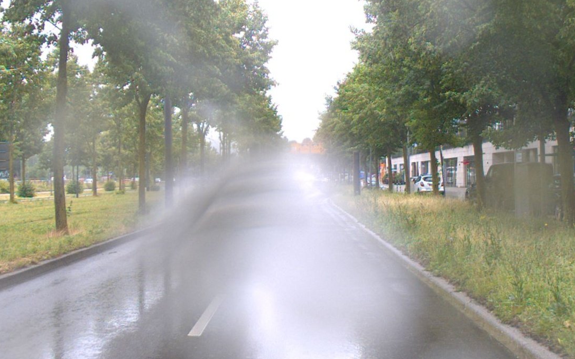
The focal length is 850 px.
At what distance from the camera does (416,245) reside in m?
16.8

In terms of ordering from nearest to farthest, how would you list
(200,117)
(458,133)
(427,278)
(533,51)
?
(427,278) → (533,51) → (458,133) → (200,117)

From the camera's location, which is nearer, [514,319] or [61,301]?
[514,319]

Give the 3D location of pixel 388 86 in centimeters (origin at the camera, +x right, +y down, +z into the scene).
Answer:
(347, -304, 2905)

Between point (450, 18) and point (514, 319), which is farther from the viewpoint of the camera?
point (450, 18)

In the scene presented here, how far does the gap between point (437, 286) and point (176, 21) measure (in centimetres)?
951

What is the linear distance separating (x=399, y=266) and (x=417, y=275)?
11.1 feet

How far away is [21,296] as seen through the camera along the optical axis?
35.5 feet

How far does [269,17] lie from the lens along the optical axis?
40.0 m

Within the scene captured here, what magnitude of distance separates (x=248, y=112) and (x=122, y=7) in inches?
1515

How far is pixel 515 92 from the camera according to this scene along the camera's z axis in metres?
21.0

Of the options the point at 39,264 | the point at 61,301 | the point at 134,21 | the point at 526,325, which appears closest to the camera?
the point at 526,325

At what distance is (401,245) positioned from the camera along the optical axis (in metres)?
18.3

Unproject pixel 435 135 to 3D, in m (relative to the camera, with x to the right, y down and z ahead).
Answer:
(5.72, -1.60, 32.79)

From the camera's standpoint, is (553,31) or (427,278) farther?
(553,31)

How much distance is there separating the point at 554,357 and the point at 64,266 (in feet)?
31.9

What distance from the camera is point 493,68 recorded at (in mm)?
17791

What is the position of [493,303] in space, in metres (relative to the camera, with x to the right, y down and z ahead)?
(2.34, 1.33, 9.61)

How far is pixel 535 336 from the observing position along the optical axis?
7.88 metres

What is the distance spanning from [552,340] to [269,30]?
111 feet

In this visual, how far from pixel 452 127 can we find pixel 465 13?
41.6 feet

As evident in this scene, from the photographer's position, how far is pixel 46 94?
52.5 m

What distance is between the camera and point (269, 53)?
4055cm
